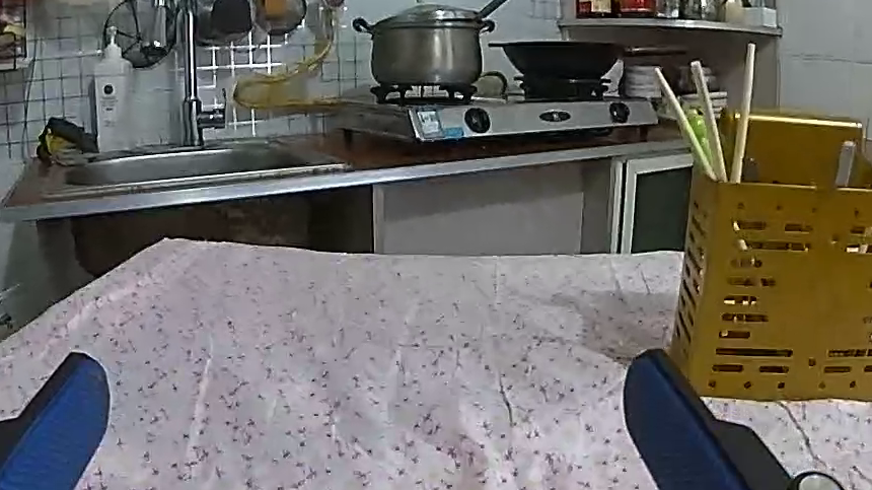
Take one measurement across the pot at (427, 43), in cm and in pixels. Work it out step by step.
True size ~ 18.7 cm
Edge pixels: (438, 4), (457, 89)
Size in pixels = sqrt((457 - 438)**2 + (89 - 4)**2) = 87 px
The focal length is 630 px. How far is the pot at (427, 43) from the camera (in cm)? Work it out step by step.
Depth = focal length * true size / size in pixels = 630 * 18.7 / 87 = 135.4 cm
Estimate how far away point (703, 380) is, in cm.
31.2
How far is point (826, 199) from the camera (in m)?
0.274
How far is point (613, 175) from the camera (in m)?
1.330
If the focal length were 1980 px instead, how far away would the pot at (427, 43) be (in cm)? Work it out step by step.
Depth = focal length * true size / size in pixels = 1980 * 18.7 / 87 = 425.6 cm
